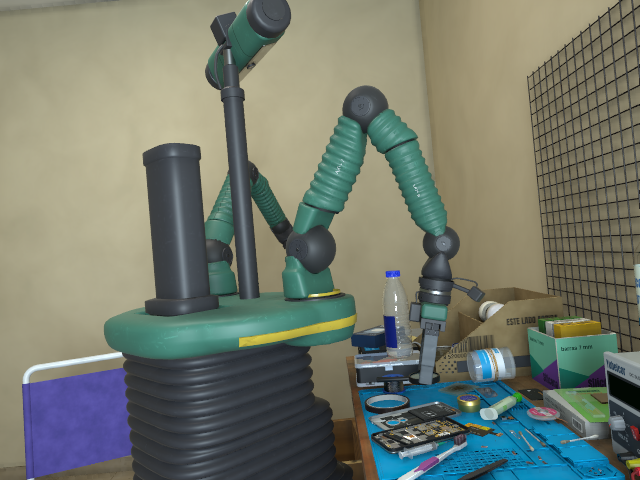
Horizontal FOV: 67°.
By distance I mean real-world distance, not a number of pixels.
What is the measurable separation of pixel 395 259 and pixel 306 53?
119.8cm

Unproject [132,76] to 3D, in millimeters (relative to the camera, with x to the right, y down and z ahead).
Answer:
(-1004, -876, 2570)

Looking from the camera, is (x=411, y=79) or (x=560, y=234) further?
(x=411, y=79)

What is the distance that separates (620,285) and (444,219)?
42.2 centimetres

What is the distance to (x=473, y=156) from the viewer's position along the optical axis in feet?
6.228

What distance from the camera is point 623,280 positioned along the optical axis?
100.9 centimetres

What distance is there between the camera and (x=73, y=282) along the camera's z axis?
255.5 cm

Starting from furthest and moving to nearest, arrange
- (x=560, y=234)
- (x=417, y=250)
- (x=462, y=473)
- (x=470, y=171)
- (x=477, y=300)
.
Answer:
1. (x=417, y=250)
2. (x=470, y=171)
3. (x=560, y=234)
4. (x=477, y=300)
5. (x=462, y=473)

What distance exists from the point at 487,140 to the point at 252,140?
4.211ft

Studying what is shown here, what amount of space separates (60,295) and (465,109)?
2222 millimetres

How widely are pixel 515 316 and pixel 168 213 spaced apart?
2.546ft

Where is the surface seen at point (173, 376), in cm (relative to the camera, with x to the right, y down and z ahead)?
(-27.2, 25.3, 89.1)

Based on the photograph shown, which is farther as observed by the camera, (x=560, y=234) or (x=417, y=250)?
(x=417, y=250)

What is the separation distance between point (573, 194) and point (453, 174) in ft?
3.449

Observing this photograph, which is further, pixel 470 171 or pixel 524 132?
pixel 470 171

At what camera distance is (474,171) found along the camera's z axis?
1.902 meters

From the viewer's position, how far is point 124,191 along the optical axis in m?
2.560

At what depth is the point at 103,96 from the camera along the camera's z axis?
257.0cm

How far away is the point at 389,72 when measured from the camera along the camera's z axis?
2.559 metres

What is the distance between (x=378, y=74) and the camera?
8.398ft

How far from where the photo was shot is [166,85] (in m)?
2.568

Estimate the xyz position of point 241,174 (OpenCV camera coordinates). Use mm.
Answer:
(-187, -156, 1143)

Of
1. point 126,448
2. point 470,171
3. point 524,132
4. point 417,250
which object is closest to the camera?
point 524,132
